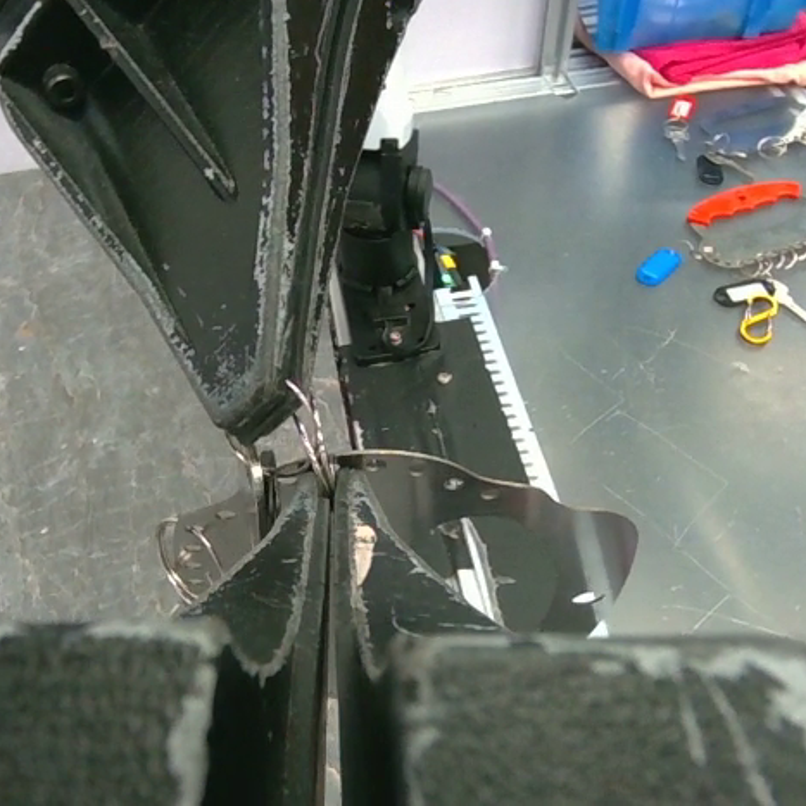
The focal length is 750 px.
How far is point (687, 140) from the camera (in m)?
0.75
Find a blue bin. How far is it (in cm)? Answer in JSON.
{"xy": [656, 11], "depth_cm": 77.6}
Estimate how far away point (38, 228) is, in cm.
75.0
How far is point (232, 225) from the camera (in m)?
0.12
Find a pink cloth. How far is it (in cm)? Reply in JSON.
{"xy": [718, 56], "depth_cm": 79.8}
